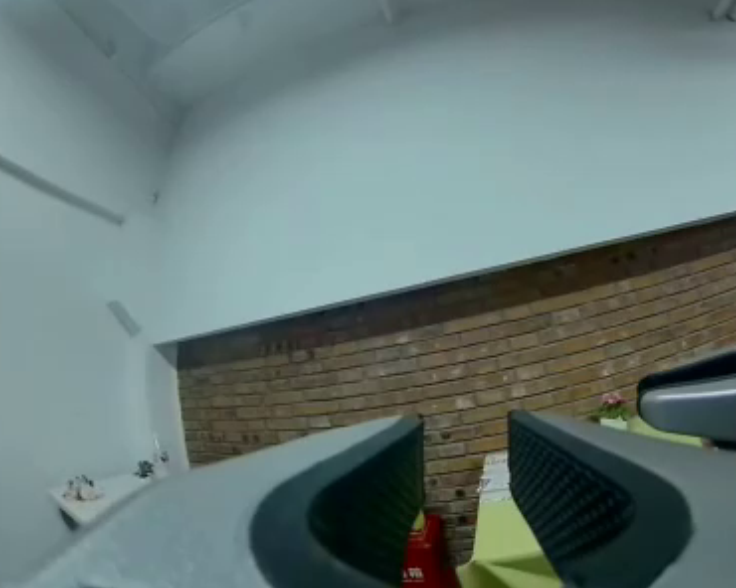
Am I right that the point at <410, 114> is closer to the camera than the point at <675, 255>, or not? Format: JSON
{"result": false}
Tell me how far it is between the point at <374, 14> and the point at <410, 114>. (Unit: centimeters) Format: JSON
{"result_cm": 89}
how far is the point at <388, 20> from the point at <468, 132> in real life
(Unit: centimeters) Format: JSON
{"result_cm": 98}
